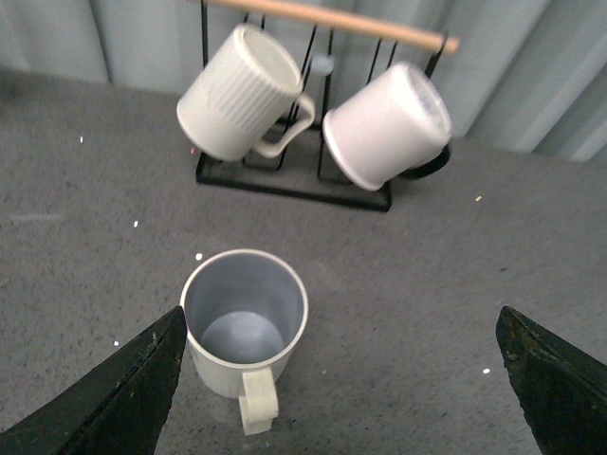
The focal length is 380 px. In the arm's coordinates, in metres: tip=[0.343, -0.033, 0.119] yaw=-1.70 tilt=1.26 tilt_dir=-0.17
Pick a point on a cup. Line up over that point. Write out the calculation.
Cup: pixel (245, 298)
Going straight down, the gripper lands: below the picture
Offset right in the picture ≈ -0.032 m
Offset up in the picture ≈ 0.123 m
Picture right, in the arm's axes = (cos(yaw), sin(yaw)) = (cos(-1.70), sin(-1.70)) = (-0.129, -0.992)
Picture up, in the arm's axes = (-sin(yaw), cos(yaw)) = (0.992, -0.129)
Move = offset right * picture right + offset up * picture up = -0.032 * (-0.129, -0.992) + 0.123 * (0.992, -0.129) = (0.126, 0.016) m
New position = tip + move = (0.343, -0.033) + (0.126, 0.016) = (0.469, -0.017) m
Length of the move = sqrt(0.126^2 + 0.016^2) = 0.127 m
Lined up before the move (within 0.02 m)? 0.127 >= 0.02, so no
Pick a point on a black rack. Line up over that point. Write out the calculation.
Black rack: pixel (249, 175)
Going straight down, the gripper lands: below the picture
Offset right in the picture ≈ -0.045 m
Offset up in the picture ≈ 0.287 m
Picture right, in the arm's axes = (cos(yaw), sin(yaw)) = (cos(-1.70), sin(-1.70)) = (-0.129, -0.992)
Picture up, in the arm's axes = (-sin(yaw), cos(yaw)) = (0.992, -0.129)
Move = offset right * picture right + offset up * picture up = -0.045 * (-0.129, -0.992) + 0.287 * (0.992, -0.129) = (0.291, 0.008) m
New position = tip + move = (0.343, -0.033) + (0.291, 0.008) = (0.634, -0.025) m
Length of the move = sqrt(0.291^2 + 0.008^2) = 0.291 m
Lined up before the move (within 0.02 m)? 0.291 >= 0.02, so no
